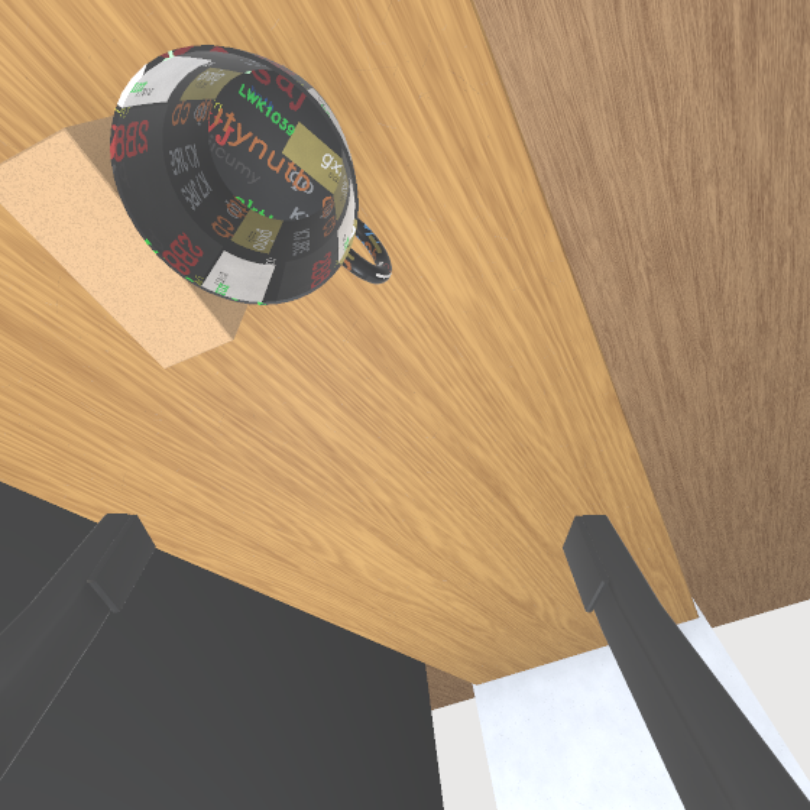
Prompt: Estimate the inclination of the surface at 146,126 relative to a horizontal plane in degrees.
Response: 87 deg

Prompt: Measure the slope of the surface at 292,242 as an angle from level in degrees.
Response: 86 deg

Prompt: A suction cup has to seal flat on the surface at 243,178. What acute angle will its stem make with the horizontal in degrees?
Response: 90 deg

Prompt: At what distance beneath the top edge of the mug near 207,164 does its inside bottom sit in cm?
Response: 11 centimeters

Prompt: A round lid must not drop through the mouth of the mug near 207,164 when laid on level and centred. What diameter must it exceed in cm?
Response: 9 centimeters

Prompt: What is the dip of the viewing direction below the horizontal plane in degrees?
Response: 49 deg

